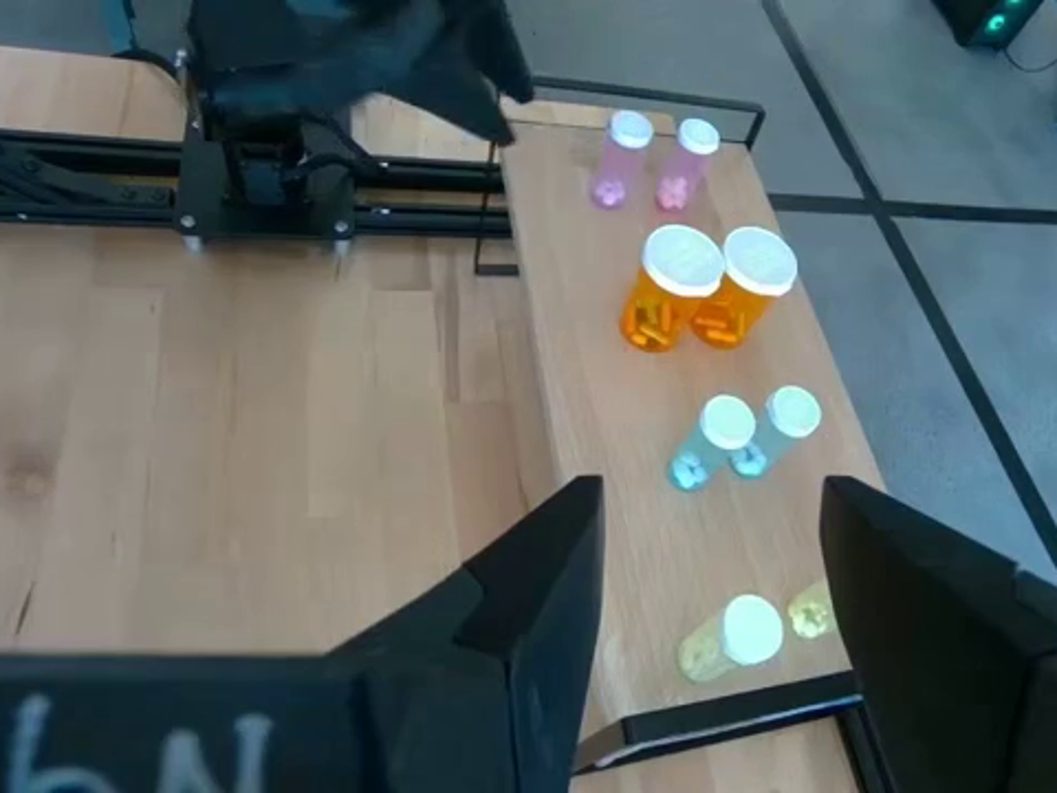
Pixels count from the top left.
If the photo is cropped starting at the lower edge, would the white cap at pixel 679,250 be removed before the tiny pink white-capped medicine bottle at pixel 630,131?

yes

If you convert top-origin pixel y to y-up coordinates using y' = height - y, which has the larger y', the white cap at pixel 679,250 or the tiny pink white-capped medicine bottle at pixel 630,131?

the tiny pink white-capped medicine bottle

